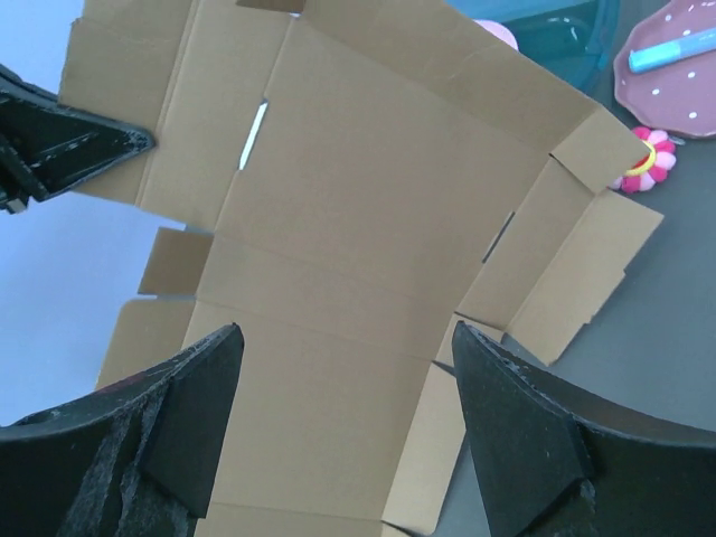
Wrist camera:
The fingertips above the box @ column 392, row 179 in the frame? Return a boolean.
False.
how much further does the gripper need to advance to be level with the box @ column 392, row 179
0.23 m along the approach axis.
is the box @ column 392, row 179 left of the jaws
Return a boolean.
false
